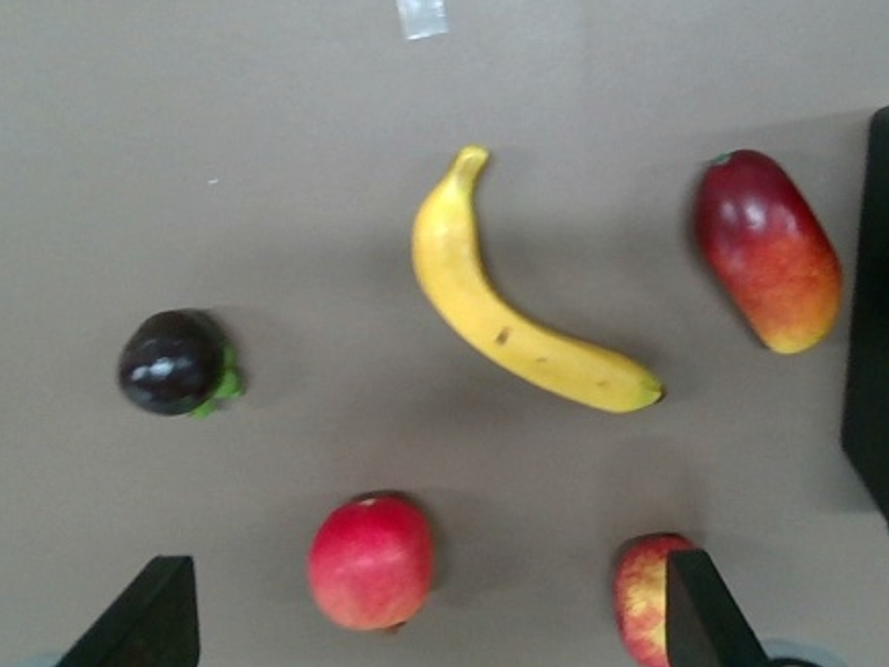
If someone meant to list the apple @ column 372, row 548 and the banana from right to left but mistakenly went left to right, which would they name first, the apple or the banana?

the apple

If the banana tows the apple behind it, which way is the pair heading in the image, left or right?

right

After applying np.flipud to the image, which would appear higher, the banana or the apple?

the apple

